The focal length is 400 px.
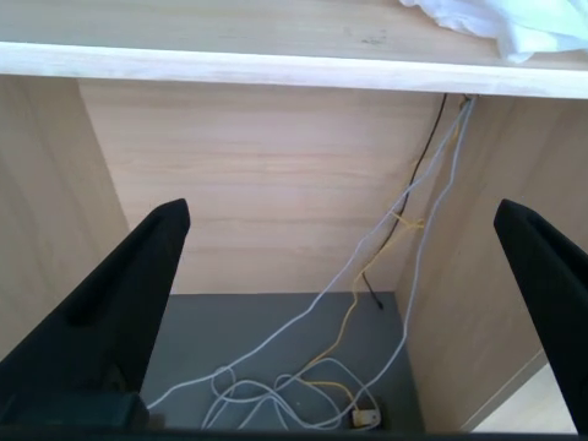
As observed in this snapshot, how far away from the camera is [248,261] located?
44.29 inches

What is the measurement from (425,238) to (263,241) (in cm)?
40.5

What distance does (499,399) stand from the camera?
2.260 feet

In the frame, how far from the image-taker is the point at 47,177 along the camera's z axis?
0.67 m

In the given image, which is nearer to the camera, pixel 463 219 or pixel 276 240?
pixel 463 219

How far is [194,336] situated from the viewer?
1133 mm

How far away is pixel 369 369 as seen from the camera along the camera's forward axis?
1083 mm

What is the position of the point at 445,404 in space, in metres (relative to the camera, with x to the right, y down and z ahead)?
(0.337, 0.410, 0.894)

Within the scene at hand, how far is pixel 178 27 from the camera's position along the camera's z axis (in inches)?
9.55

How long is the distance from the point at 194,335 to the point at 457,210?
0.75 m

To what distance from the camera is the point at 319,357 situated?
1.10m

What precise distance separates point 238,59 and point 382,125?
0.66 metres

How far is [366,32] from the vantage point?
263 mm

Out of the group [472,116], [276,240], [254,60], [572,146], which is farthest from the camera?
[276,240]

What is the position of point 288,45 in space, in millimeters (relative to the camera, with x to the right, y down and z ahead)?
(-3, -98, 235)

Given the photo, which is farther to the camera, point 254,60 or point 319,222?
point 319,222

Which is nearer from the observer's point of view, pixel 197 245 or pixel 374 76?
pixel 374 76

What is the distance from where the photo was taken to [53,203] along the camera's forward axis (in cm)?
68.1

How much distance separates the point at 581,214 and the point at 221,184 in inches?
26.78

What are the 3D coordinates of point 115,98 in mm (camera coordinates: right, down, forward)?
(-326, -224, 783)

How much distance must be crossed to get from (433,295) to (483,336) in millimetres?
219

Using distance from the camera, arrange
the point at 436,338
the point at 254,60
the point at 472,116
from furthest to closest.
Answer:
the point at 436,338 > the point at 472,116 > the point at 254,60

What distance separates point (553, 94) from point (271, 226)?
32.09 inches
